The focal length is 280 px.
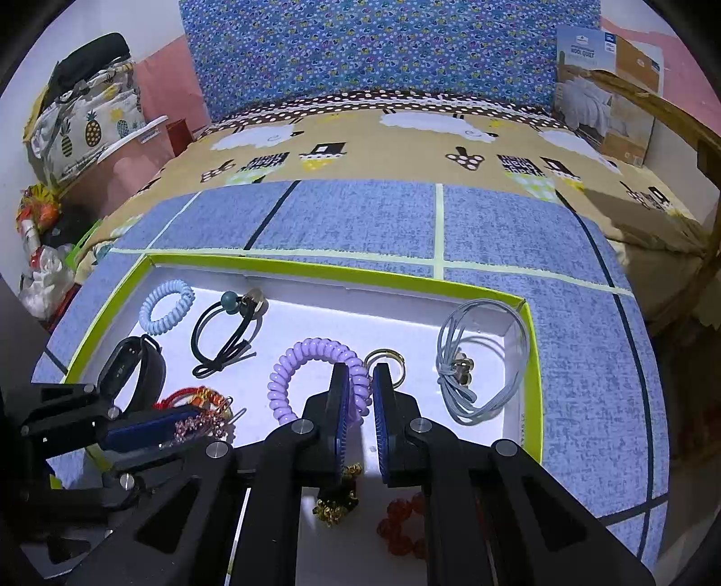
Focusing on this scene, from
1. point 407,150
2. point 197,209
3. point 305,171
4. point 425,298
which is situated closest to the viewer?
point 425,298

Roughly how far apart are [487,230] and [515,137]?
662 millimetres

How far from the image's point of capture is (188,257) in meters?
0.175

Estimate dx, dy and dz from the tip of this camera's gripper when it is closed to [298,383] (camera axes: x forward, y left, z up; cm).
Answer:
(1.0, 3.3, -0.6)

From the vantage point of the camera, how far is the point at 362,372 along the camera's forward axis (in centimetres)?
13.3

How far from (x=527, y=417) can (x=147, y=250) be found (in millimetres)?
371

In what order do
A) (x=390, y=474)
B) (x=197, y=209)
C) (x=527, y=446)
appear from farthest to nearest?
(x=197, y=209) → (x=527, y=446) → (x=390, y=474)

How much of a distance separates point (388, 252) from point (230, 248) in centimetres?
13.7

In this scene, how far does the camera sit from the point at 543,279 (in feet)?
0.554

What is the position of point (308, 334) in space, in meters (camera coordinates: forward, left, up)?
(0.158, 0.029, -0.019)

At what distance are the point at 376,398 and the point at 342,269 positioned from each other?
0.075 meters

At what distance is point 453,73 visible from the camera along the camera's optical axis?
0.823 m

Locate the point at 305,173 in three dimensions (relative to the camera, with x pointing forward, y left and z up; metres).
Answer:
(0.461, 0.097, 0.235)

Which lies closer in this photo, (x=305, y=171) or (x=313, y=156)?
(x=305, y=171)

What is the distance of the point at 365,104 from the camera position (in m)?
0.847

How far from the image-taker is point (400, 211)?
0.751ft

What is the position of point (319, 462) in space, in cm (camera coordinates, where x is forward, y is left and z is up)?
(6.6, 1.1, -4.3)

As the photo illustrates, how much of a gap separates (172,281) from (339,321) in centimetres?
15.0

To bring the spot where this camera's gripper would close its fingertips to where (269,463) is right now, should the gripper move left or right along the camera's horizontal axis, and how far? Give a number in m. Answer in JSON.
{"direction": "left", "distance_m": 0.024}

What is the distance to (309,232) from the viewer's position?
0.732ft

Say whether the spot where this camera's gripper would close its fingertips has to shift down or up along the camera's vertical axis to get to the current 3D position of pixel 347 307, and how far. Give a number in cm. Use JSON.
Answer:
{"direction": "up", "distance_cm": 3.4}

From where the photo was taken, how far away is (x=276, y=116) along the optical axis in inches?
33.60

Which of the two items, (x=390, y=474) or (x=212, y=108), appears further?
(x=212, y=108)

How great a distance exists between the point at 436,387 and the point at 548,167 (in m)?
0.609

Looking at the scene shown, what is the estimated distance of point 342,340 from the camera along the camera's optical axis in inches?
6.05

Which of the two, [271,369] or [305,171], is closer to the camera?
[271,369]

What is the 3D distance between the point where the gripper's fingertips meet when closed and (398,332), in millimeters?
38
